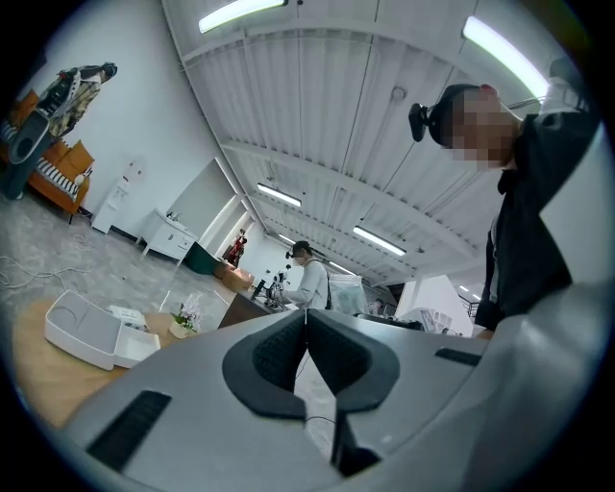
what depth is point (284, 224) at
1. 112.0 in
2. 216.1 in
2. 216.1 in
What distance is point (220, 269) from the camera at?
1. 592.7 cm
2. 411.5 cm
2. 411.5 cm
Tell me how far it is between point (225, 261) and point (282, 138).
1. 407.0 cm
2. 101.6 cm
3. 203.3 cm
1. 407.0 cm
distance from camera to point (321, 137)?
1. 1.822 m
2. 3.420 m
1. 1.822 m
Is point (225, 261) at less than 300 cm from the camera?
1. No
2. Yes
1. No
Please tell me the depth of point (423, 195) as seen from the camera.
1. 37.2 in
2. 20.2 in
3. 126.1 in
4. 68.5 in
4. 68.5 in
